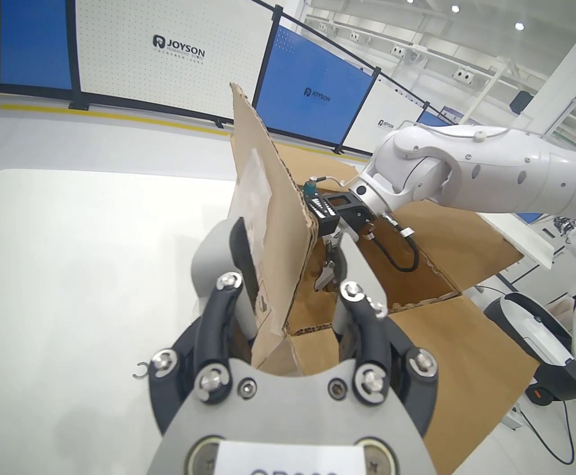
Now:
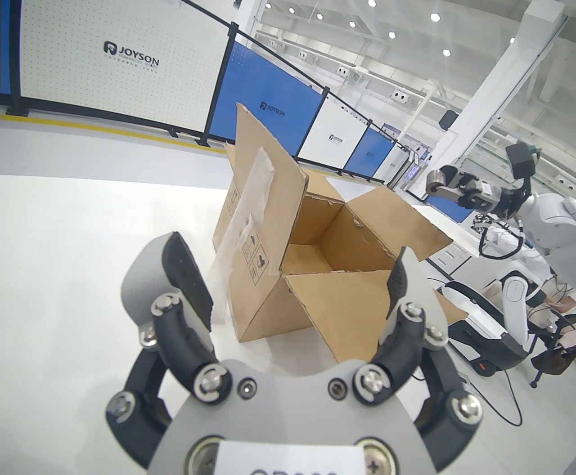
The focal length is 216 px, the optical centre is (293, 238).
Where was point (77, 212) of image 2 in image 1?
[87, 205]
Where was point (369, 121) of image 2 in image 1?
[425, 104]
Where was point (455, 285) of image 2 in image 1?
[517, 298]
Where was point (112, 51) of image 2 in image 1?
[161, 44]
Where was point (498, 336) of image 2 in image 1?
[562, 363]
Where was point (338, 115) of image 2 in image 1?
[390, 98]
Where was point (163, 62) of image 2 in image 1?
[209, 52]
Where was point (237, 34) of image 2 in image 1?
[284, 18]
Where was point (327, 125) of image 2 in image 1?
[377, 109]
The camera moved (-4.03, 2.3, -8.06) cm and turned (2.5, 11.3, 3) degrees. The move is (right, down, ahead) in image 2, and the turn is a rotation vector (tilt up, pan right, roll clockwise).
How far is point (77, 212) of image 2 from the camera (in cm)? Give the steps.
In image 1: (87, 205)
Lens distortion: too large to triangulate
Estimated depth: about 36.2 cm
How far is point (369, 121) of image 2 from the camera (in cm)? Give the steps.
In image 1: (425, 104)
Lens distortion: too large to triangulate
Estimated depth: about 381.9 cm
